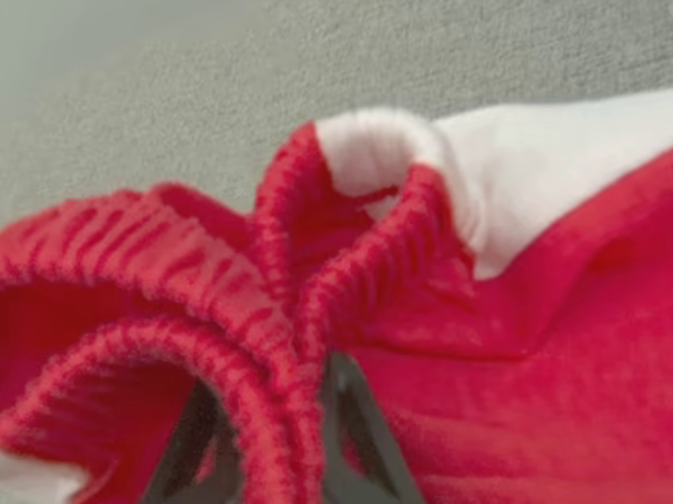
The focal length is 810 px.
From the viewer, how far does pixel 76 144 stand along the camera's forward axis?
0.364 meters

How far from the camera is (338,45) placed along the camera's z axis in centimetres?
30.3

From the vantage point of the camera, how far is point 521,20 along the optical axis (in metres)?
0.262

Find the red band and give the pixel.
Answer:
(272,495)

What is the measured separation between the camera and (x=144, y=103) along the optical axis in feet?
1.153

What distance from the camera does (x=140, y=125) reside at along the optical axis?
0.344 metres

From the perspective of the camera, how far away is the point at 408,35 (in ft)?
0.937

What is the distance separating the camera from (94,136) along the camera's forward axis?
35.9cm

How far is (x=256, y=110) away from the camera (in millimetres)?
305
